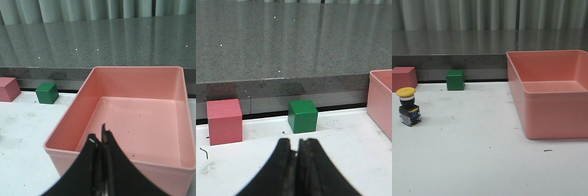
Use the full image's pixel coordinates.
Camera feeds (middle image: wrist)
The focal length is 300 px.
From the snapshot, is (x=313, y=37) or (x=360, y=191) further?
(x=313, y=37)

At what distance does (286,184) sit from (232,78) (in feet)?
1.749

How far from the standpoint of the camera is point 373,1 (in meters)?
1.308

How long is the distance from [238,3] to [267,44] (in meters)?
0.404

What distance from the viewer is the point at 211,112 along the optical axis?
554 millimetres

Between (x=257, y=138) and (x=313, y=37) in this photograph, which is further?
(x=313, y=37)

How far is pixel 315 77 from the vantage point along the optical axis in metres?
0.638

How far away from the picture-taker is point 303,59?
716 mm

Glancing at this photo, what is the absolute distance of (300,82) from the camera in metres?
0.635

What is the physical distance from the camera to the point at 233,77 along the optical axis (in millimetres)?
606

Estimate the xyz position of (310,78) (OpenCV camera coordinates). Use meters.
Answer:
(0.035, -0.040, 0.637)

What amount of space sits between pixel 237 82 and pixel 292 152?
1.633ft

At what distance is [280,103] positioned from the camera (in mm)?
651

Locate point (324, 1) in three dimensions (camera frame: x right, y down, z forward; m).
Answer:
(0.127, -0.398, 1.241)

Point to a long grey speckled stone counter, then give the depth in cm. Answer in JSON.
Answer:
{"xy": [258, 37], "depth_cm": 81.6}

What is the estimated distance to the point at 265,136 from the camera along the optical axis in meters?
0.602

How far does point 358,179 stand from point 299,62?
30.2cm
